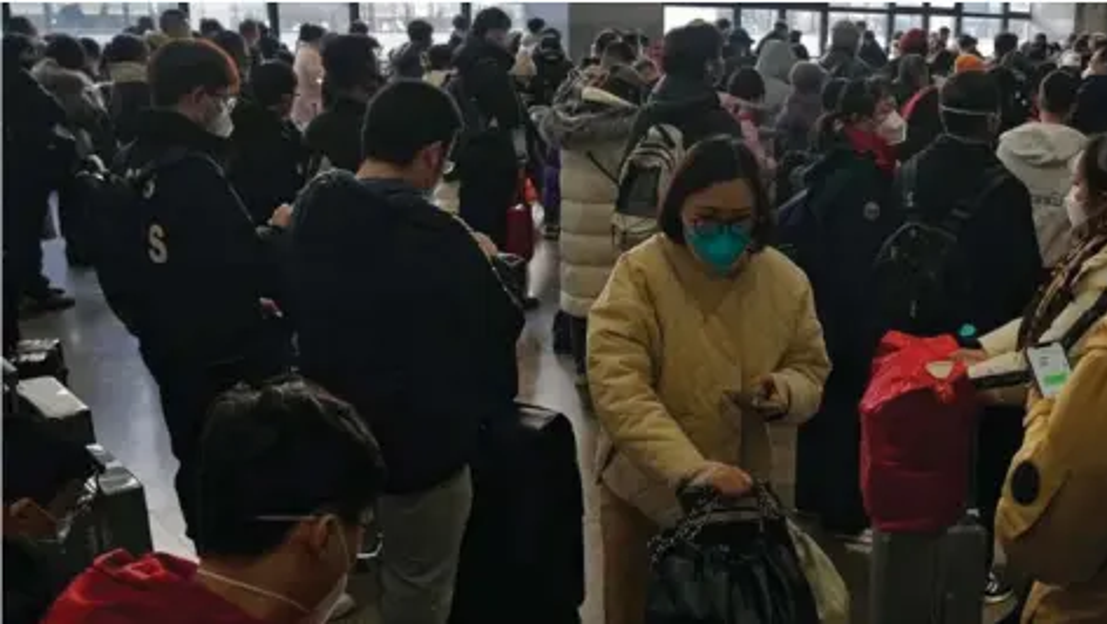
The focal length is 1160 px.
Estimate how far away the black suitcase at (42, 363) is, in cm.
250.4
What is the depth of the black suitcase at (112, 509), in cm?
207.2
